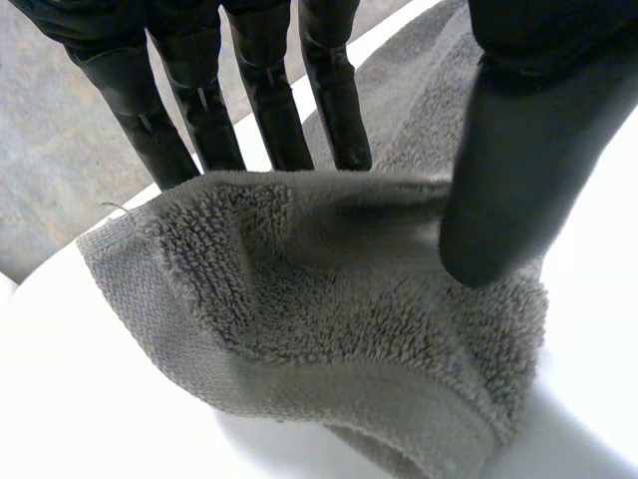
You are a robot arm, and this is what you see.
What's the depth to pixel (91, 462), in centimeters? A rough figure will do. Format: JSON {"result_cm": 22}
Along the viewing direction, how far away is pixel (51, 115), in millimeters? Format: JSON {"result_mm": 519}
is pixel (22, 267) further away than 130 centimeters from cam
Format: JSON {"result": false}
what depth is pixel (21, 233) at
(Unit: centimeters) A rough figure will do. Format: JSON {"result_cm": 56}
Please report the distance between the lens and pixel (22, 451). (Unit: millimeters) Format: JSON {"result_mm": 257}
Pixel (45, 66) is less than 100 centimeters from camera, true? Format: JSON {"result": true}
